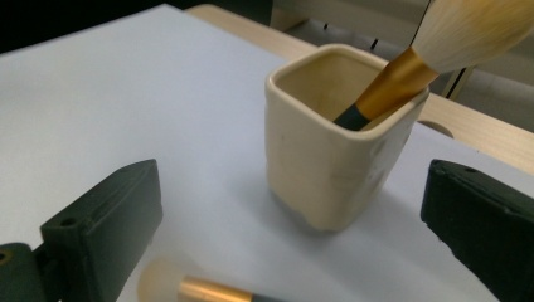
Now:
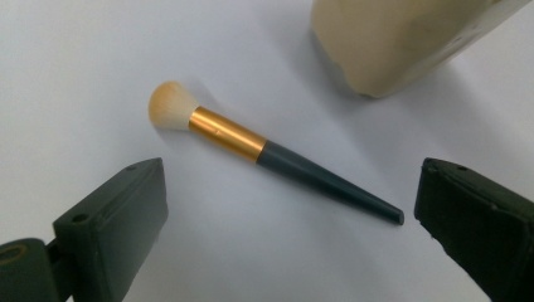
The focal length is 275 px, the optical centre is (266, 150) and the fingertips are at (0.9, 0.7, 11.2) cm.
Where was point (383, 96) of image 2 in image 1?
[342, 228]
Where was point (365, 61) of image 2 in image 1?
[316, 204]
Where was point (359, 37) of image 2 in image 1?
[305, 188]
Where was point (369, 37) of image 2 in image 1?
[311, 187]
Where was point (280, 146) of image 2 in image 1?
[265, 297]
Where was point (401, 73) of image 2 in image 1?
[345, 207]
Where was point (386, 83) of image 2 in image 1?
[339, 217]
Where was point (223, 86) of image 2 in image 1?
[205, 251]
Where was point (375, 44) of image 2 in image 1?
[318, 191]
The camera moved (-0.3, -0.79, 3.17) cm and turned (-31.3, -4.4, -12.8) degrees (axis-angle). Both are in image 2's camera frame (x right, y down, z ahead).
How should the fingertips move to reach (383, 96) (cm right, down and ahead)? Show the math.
Match in image 1: (342, 228)
Lens distortion: small
With the camera's turn undone = (342, 228) rotated by (31.3, 4.4, 12.8) degrees = (362, 93)
Disparity in x = 362 - 383 = -21 px
Pixels from centre = 362 - 266 = 96 px
Depth = (focal length · move right - pixels from centre · move ahead) / disparity = (275 · (-0.3) - 96 · 3.17) / (-21) = (-82.5 - 304.32) / (-21) = -386.82 / (-21) = 18.4 cm
Right of the camera = (x - centre x) · depth / focal length = (383 - 266) · 18.4 / 275 = 7.8 cm
Down from the camera = (y - centre y) · depth / focal length = (96 - 150) · 18.4 / 275 = -3.6 cm
Offset = (right, down, depth) - fingertips = (7.8, -3.6, 18.4) - (0.9, 0.7, 11.2) = (6.9, -4.3, 7.2) cm
Between the fingers? no
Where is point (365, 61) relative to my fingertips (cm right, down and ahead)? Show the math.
Match in image 1: (316, 204)
Lens distortion: small
With the camera's turn undone = (316, 204) rotated by (31.3, 4.4, 12.8) degrees = (344, 63)
Disparity in x = 344 - 365 = -21 px
Pixels from centre = 344 - 266 = 78 px
Depth = (focal length · move right - pixels from centre · move ahead) / disparity = (275 · (-0.3) - 78 · 3.17) / (-21) = (-82.5 - 247.26) / (-21) = -329.76 / (-21) = 15.7 cm
Right of the camera = (x - centre x) · depth / focal length = (365 - 266) · 15.7 / 275 = 5.7 cm
Down from the camera = (y - centre y) · depth / focal length = (61 - 150) · 15.7 / 275 = -5.1 cm
Offset = (right, down, depth) - fingertips = (5.7, -5.1, 15.7) - (0.9, 0.7, 11.2) = (4.8, -5.8, 4.5) cm
Between the fingers? no
